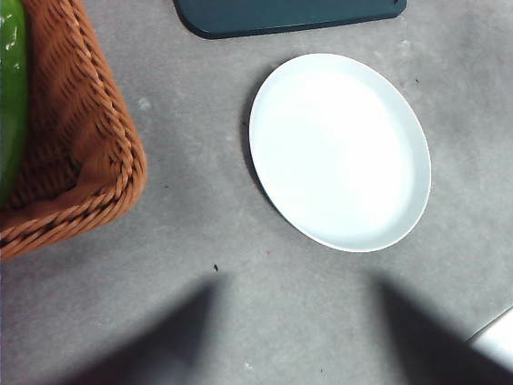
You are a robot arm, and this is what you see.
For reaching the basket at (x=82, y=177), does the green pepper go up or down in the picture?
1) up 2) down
2
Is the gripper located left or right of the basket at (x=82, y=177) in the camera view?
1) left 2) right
2
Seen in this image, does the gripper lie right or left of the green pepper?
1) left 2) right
2
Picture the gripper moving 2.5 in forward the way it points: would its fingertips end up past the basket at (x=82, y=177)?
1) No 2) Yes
1
